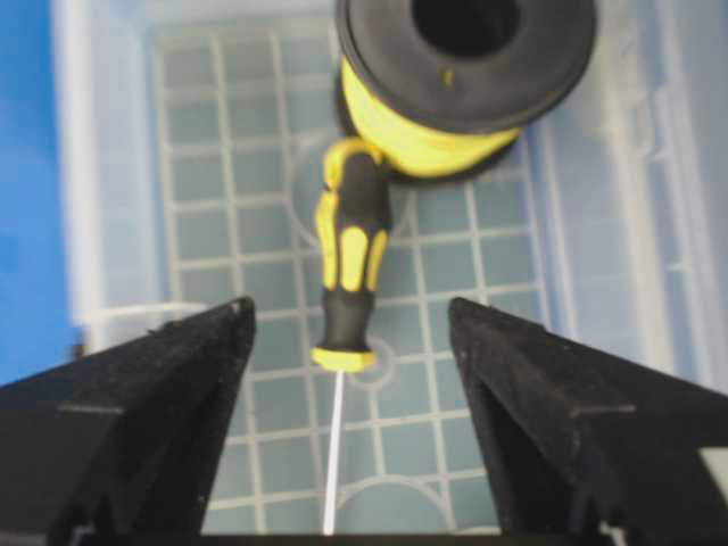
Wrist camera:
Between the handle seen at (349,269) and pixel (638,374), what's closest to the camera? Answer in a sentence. Pretty sure it's pixel (638,374).
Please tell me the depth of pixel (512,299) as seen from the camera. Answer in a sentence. I'd estimate 34.7cm.
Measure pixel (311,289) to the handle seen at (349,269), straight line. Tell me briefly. roughly 4.8cm
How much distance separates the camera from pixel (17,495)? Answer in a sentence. I'd estimate 7.7cm.
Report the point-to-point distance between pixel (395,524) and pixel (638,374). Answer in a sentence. It comes to 25.3cm.
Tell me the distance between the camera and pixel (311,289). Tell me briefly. 33.5cm or so.
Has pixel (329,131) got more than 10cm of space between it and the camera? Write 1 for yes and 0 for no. 1
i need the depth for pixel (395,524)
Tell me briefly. Looks like 33.4cm.
